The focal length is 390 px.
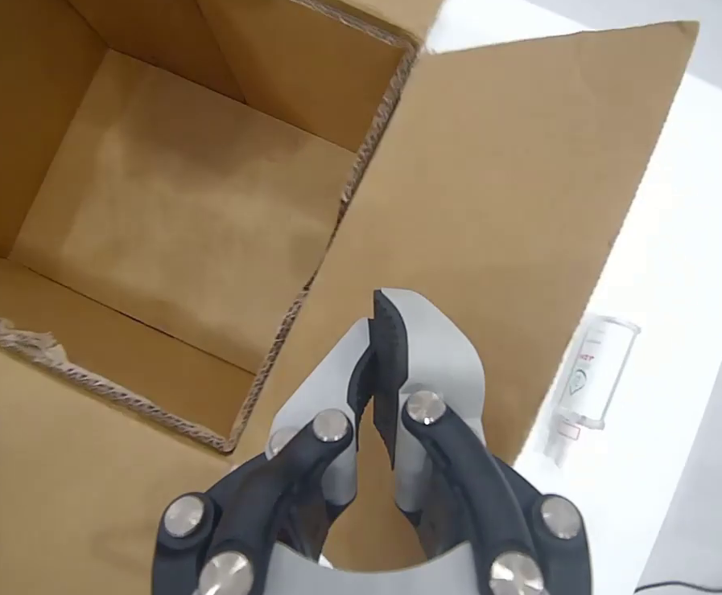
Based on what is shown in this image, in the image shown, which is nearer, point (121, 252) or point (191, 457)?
point (191, 457)

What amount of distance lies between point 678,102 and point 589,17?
3.075 ft

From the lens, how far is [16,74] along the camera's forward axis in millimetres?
301

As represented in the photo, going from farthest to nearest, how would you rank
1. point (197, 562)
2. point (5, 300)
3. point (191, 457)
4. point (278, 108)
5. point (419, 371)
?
point (278, 108)
point (5, 300)
point (191, 457)
point (419, 371)
point (197, 562)

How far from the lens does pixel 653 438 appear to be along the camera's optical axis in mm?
341

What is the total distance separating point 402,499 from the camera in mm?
90

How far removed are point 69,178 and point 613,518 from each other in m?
0.591

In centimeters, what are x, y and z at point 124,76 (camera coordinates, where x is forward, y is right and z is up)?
(36.2, -22.0, 20.2)

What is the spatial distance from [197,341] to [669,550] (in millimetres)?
1175

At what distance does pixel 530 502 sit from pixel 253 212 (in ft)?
1.080

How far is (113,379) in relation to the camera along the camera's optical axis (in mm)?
224

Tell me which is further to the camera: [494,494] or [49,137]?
[49,137]

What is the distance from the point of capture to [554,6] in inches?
39.70

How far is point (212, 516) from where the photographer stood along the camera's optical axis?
2.75 inches

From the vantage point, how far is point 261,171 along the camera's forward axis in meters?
0.354

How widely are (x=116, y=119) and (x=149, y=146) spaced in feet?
0.137

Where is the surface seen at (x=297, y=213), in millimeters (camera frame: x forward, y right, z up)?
(351, -58, 71)

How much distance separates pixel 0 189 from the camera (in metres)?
0.327

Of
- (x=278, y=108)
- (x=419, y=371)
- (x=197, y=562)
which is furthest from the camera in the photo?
(x=278, y=108)

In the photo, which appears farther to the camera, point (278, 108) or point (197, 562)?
point (278, 108)

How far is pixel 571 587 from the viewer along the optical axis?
5.9 cm

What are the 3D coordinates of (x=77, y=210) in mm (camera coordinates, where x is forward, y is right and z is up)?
(359, -255, 76)

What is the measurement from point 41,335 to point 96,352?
0.030m
